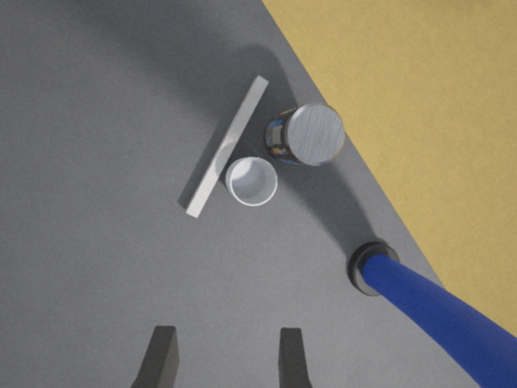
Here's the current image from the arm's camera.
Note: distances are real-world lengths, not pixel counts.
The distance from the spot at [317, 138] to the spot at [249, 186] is 13.8 cm.
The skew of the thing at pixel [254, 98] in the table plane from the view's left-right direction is 61°.
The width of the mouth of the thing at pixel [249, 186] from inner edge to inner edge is 6.1 cm.
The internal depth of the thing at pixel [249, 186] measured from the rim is 4.7 cm.
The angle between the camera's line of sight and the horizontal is 73°.
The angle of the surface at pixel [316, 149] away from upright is 90°.
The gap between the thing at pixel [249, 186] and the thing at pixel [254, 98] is 0.9 cm.
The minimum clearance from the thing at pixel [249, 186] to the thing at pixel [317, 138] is 1.7 cm.
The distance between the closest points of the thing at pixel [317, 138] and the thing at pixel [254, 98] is 2.9 cm.
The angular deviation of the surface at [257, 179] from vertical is 90°.
